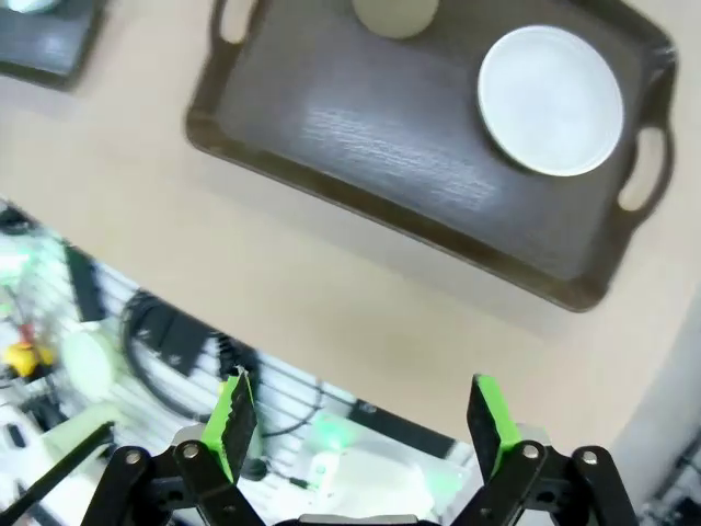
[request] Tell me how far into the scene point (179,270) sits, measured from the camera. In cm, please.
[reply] 36.8 cm
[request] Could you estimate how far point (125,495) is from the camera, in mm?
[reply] 70 mm
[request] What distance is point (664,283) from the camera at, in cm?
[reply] 30.0 cm
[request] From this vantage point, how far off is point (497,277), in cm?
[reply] 32.5 cm
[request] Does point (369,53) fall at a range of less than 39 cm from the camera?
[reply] Yes
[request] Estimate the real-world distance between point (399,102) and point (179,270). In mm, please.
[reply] 258 mm
